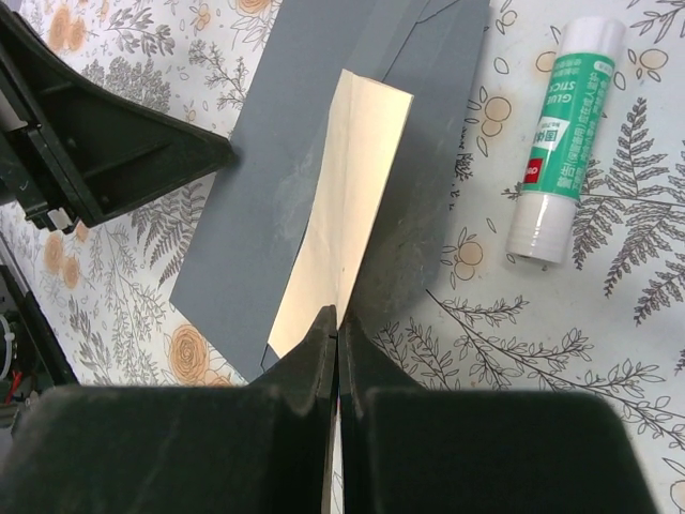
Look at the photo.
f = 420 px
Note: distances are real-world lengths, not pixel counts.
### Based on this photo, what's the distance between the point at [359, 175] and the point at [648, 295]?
about 10.5 centimetres

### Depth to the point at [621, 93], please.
about 14.8 centimetres

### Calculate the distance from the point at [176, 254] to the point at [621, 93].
about 25.8 centimetres

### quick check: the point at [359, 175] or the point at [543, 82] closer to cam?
the point at [359, 175]

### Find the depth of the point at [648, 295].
about 14.0 centimetres

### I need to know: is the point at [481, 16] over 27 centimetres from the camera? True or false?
false

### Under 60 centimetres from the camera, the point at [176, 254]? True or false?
true

